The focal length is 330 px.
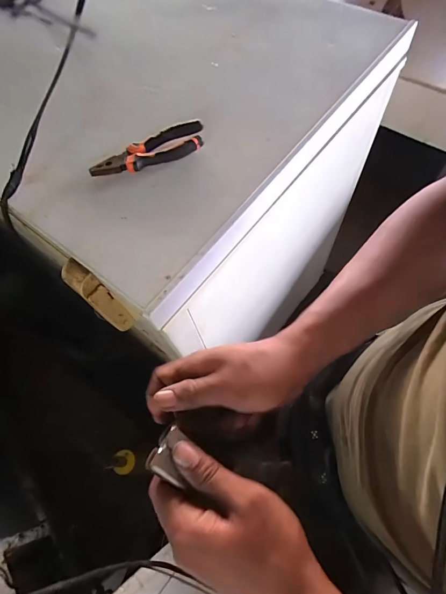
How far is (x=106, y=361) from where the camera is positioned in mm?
1268

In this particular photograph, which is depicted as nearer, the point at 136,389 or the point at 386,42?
the point at 386,42

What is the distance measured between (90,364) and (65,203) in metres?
0.943

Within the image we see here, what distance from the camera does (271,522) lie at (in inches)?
8.58

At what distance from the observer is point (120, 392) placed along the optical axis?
1.231 m

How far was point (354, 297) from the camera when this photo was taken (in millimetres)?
302

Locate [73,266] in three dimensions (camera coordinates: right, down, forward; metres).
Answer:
(-0.179, -0.036, 0.397)

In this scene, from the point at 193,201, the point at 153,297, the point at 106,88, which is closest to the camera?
the point at 153,297

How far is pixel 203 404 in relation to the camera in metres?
0.265

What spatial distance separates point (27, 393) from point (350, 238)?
1323mm

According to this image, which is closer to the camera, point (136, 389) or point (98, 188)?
point (98, 188)

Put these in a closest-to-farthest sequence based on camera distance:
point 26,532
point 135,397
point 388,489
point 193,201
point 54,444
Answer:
point 388,489 < point 193,201 < point 26,532 < point 54,444 < point 135,397

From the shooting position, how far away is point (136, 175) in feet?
1.442

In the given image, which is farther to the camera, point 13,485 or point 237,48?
point 13,485

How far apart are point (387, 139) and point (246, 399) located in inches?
44.84

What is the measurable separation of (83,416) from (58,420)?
0.079 metres

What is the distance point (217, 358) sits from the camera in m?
0.274

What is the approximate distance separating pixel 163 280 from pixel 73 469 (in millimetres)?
955

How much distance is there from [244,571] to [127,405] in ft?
3.617

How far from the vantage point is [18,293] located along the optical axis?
119.1 centimetres

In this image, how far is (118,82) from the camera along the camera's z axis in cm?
52.5

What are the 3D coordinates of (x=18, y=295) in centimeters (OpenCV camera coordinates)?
(-73.3, -0.7, 119.1)

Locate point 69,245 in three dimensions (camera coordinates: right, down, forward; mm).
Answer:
(-185, -62, 400)
